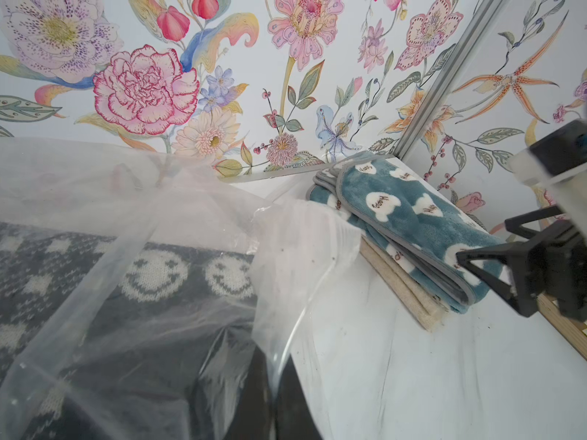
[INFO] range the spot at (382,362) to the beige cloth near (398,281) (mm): 126
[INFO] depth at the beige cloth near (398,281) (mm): 430
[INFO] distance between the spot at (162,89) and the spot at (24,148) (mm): 210
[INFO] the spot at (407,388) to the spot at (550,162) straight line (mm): 289
